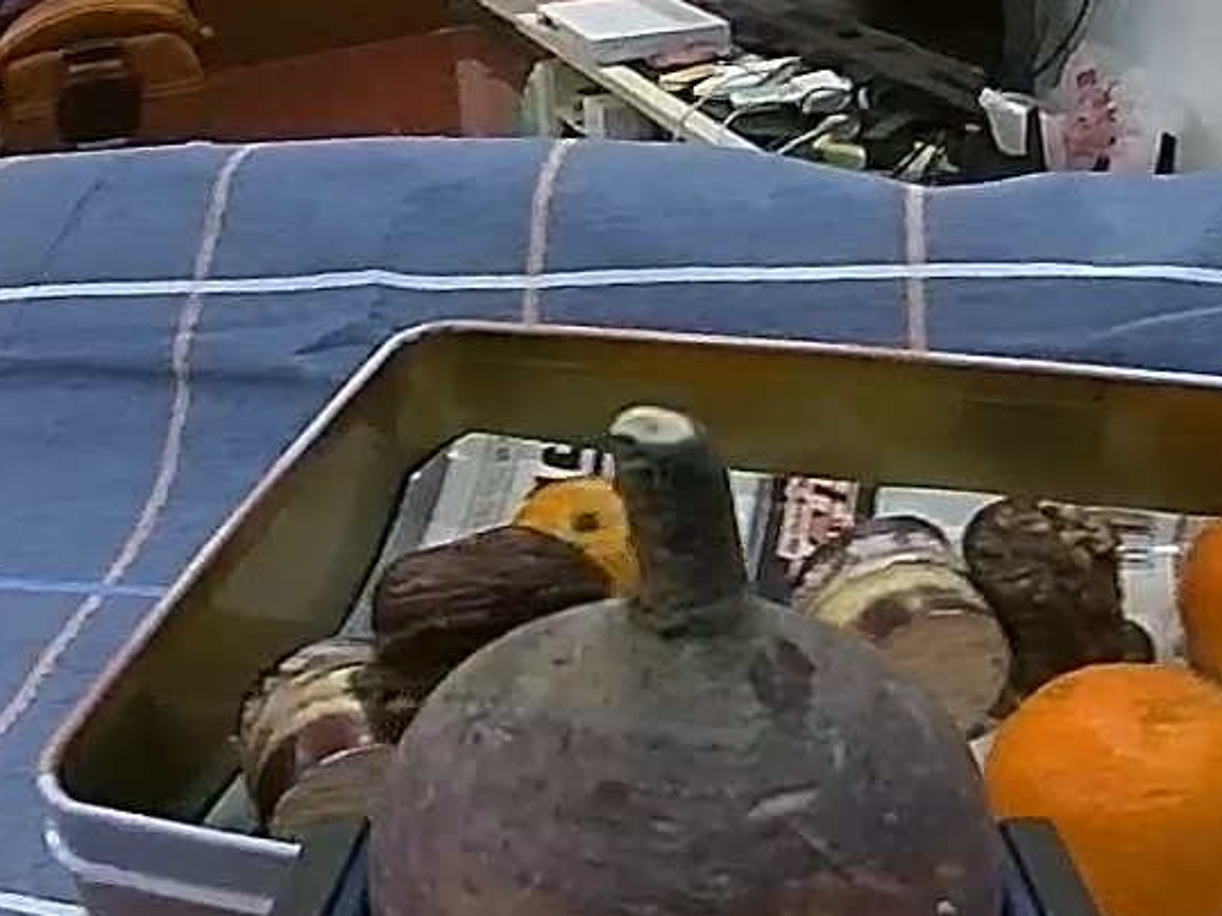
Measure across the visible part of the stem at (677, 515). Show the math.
Physical size ≈ 1.6 cm
Edge pixels: (663, 408), (694, 630)
Size in the image = √((694 - 663)² + (630 - 408)²) = 224 px
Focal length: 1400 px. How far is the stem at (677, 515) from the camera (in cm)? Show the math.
Depth = focal length · physical size / size in the image = 1400 · 1.6 / 224 = 10.0 cm
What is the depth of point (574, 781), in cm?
9.4
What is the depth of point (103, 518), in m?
0.32
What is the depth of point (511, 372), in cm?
29.6
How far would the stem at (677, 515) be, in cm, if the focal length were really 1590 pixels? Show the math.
Depth = focal length · physical size / size in the image = 1590 · 1.6 / 224 = 11.4 cm
